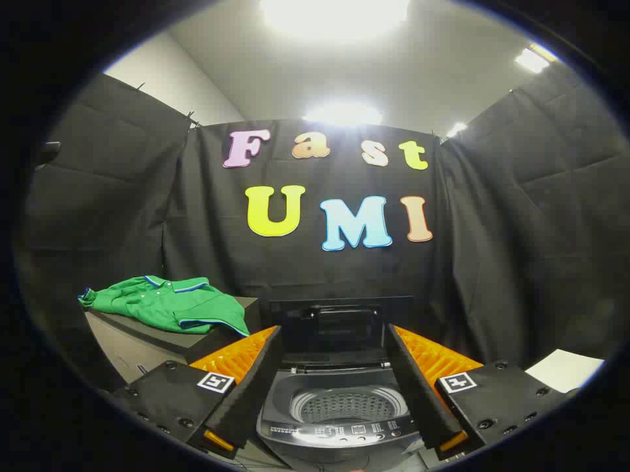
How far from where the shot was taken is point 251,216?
1.111 metres

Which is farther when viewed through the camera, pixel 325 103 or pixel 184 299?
pixel 325 103

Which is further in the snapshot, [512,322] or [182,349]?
[512,322]

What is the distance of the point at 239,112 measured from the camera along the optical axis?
2.509 m

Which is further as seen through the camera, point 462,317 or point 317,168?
point 317,168

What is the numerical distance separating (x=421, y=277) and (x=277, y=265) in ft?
2.488

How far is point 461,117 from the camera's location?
2.017 m

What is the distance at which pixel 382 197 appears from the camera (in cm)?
112.6

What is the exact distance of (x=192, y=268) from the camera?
0.991m

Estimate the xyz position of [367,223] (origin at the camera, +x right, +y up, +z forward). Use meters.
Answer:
(0.271, 0.077, 1.085)

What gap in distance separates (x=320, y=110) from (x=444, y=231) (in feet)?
8.368

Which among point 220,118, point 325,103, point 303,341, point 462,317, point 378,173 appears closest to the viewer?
point 303,341

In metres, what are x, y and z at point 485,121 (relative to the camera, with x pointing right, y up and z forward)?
(0.996, 0.836, 0.802)

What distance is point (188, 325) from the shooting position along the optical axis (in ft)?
0.874

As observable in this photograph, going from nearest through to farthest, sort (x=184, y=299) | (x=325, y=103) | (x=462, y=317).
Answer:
1. (x=184, y=299)
2. (x=462, y=317)
3. (x=325, y=103)

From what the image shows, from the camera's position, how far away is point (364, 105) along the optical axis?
2300 mm

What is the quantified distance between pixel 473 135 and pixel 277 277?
1527mm

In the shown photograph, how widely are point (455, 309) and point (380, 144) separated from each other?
4.093 ft

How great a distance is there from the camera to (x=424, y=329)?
0.972 m

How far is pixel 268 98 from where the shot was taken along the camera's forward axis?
2280mm

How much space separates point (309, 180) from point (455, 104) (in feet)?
8.289

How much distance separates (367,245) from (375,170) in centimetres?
53.2

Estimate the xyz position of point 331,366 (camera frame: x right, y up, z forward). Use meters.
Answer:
(0.032, -0.387, 0.458)
